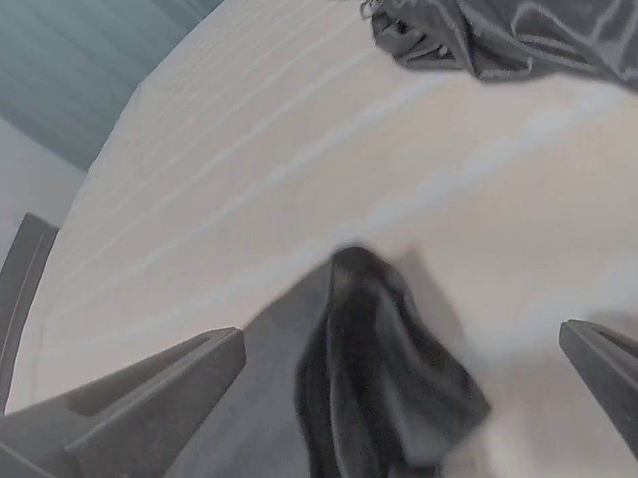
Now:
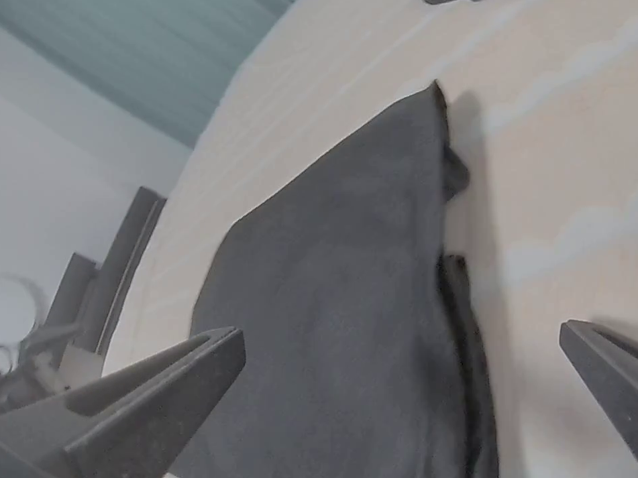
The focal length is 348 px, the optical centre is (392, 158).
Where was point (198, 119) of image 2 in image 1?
[93, 140]
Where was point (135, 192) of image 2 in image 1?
[21, 219]
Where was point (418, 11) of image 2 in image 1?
[389, 77]
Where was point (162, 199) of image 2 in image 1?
[52, 229]
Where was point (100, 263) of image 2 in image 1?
out of view
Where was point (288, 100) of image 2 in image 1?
[198, 159]
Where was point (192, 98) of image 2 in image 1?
[88, 115]
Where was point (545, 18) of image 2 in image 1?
[617, 147]
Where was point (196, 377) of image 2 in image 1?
on the gripper
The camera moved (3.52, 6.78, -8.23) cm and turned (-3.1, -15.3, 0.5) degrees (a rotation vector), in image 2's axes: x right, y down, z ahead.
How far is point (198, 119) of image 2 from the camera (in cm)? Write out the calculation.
Match in image 1: (93, 140)
Lens distortion: too large to triangulate
Depth by eye ≈ 232.9 cm
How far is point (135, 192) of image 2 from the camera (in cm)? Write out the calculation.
Match in image 1: (21, 219)
Lens distortion: too large to triangulate
Depth by eye ≈ 216.6 cm
